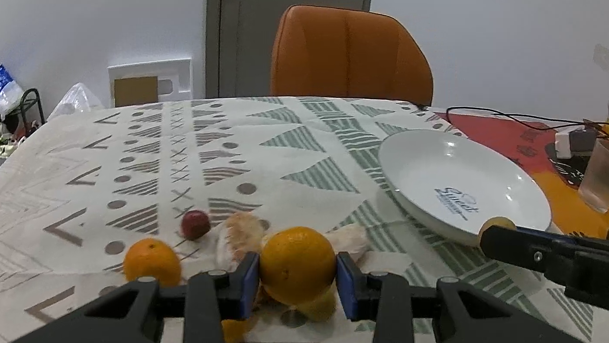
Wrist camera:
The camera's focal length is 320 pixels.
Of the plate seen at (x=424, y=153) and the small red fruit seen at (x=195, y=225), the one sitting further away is the plate.
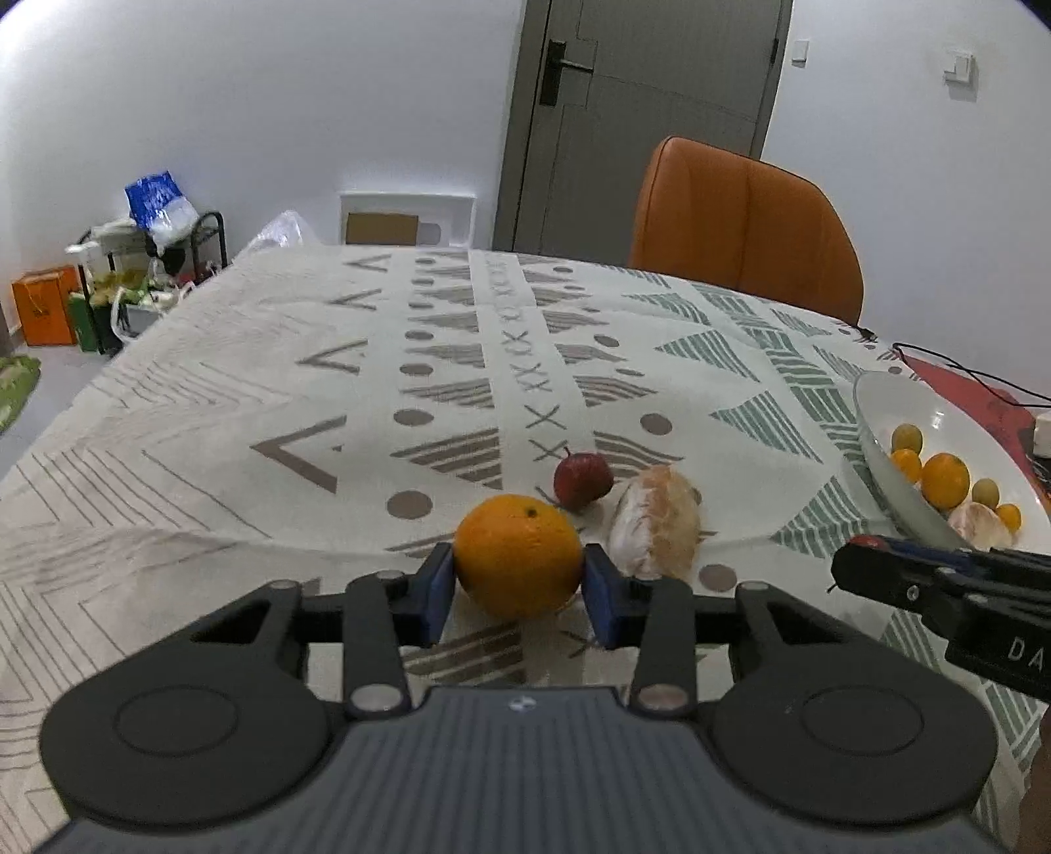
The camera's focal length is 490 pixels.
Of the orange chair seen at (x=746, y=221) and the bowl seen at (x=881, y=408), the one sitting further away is the orange chair.
